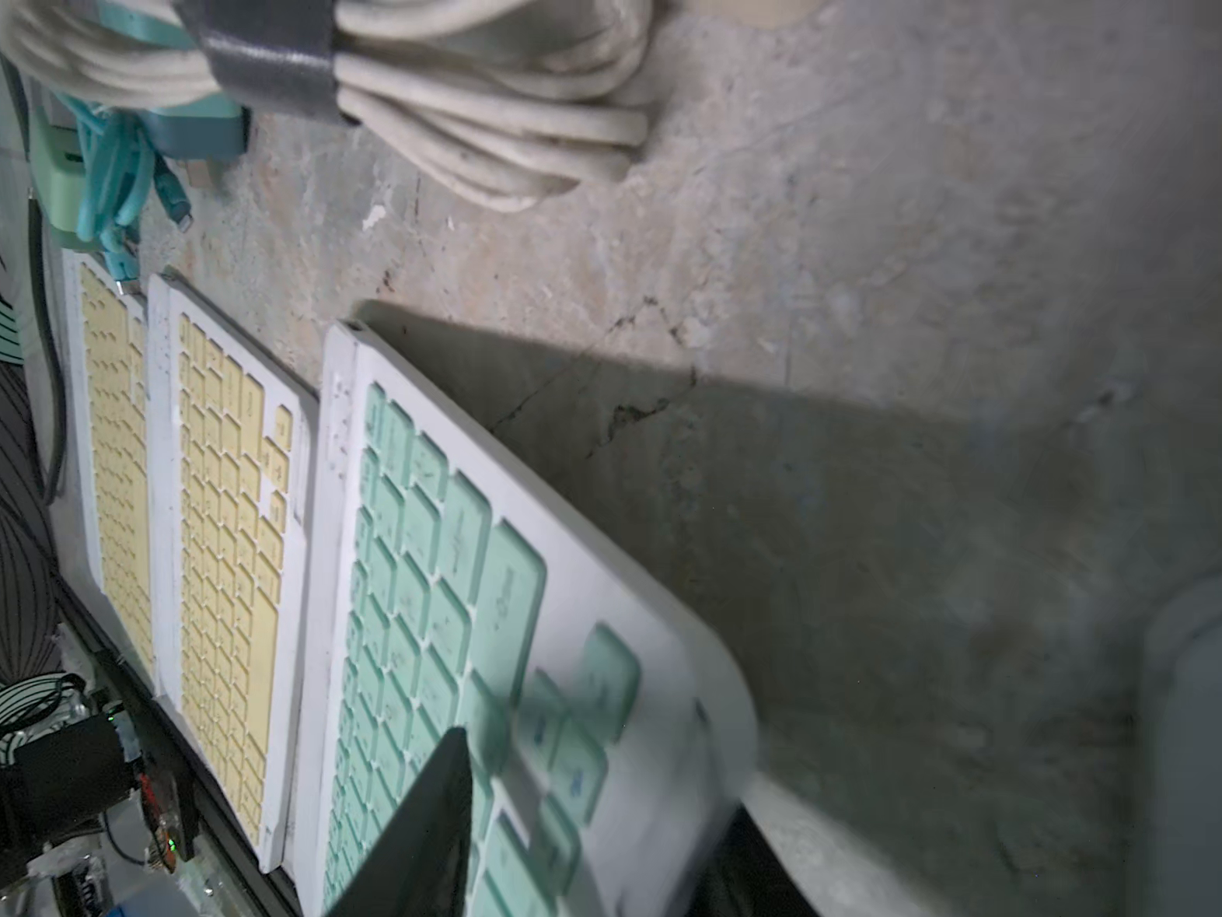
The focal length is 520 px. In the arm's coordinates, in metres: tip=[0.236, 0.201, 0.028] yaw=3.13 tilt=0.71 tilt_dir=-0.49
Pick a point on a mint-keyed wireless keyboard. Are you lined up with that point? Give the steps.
Mint-keyed wireless keyboard: pixel (431, 565)
Going straight down, the gripper lands at: (562, 760)
Error right in the picture: about -0.038 m
Error up in the picture: about 0.026 m
Picture right, in the arm's axes = (cos(yaw), sin(yaw)) = (cos(3.13), sin(3.13)) = (-1.000, 0.012)
Picture up, in the arm's axes = (-sin(yaw), cos(yaw)) = (-0.012, -1.000)
Move = error right * picture right + error up * picture up = -0.038 * (-1.000, 0.012) + 0.026 * (-0.012, -1.000) = (0.038, -0.026) m
Target = tip + move = (0.236, 0.201) + (0.038, -0.026) = (0.274, 0.175) m
Distance to move = sqrt(0.038^2 + (-0.026)^2) = 0.046 m
Lined up (within 0.02 m)? 0.046 >= 0.02, so no
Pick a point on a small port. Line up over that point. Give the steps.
Small port: pixel (356, 327)
Going straight down, the gripper lands at: (562, 760)
Error right in the picture: about -0.088 m
Error up in the picture: about 0.076 m
Picture right, in the arm's axes = (cos(yaw), sin(yaw)) = (cos(3.13), sin(3.13)) = (-1.000, 0.012)
Picture up, in the arm's axes = (-sin(yaw), cos(yaw)) = (-0.012, -1.000)
Move = error right * picture right + error up * picture up = -0.088 * (-1.000, 0.012) + 0.076 * (-0.012, -1.000) = (0.087, -0.077) m
Target = tip + move = (0.236, 0.201) + (0.087, -0.077) = (0.323, 0.124) m
Distance to move = sqrt(0.087^2 + (-0.077)^2) = 0.116 m
Lined up before the move (within 0.02 m)? 0.116 >= 0.02, so no
